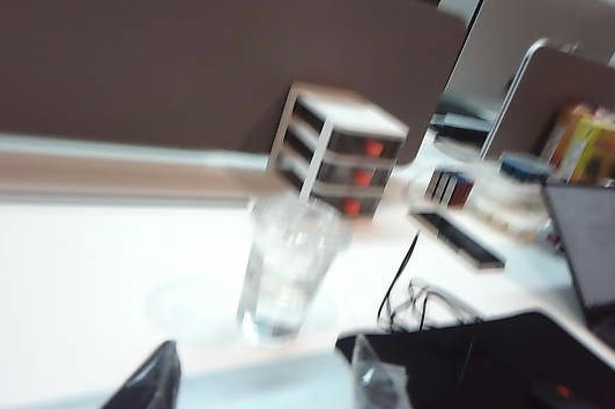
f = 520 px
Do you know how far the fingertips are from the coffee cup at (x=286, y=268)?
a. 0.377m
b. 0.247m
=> a
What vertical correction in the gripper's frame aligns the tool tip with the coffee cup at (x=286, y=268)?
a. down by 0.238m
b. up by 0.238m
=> a
